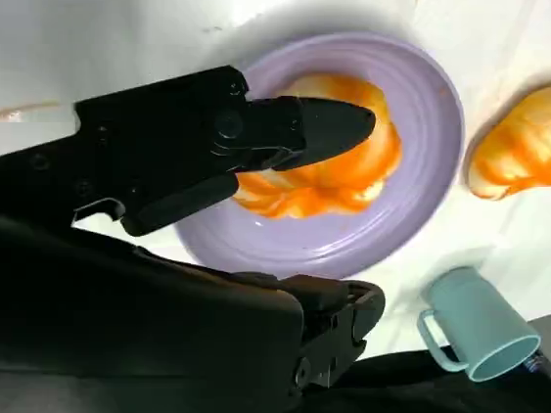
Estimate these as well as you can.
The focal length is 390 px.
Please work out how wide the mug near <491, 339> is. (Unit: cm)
about 11.6 cm

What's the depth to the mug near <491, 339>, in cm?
about 36.2 cm

